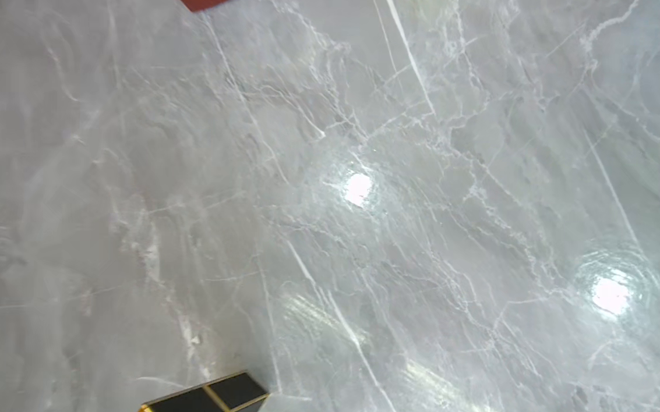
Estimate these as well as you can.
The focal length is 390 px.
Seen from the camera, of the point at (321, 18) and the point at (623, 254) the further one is the point at (321, 18).
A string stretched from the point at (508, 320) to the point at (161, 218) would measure 24.4 cm.
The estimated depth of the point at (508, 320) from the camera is 18.8 cm.
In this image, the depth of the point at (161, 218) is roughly 30.3 cm.
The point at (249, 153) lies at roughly 27.7 cm from the camera.
